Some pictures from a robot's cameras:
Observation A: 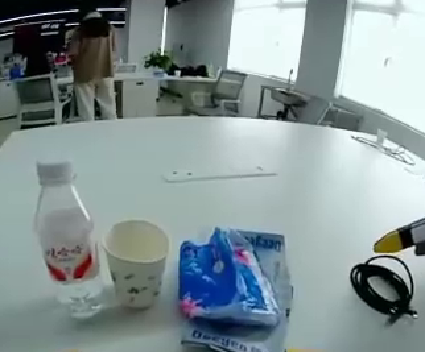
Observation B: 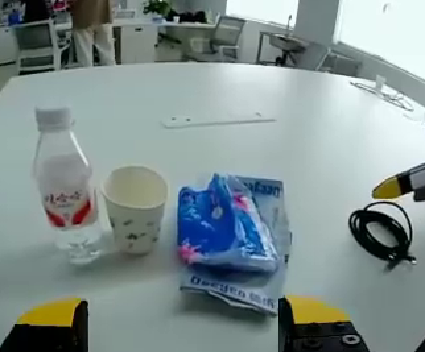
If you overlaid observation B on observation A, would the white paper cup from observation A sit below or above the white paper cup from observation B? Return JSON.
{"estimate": "below"}

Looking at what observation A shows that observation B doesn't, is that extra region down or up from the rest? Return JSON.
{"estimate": "up"}

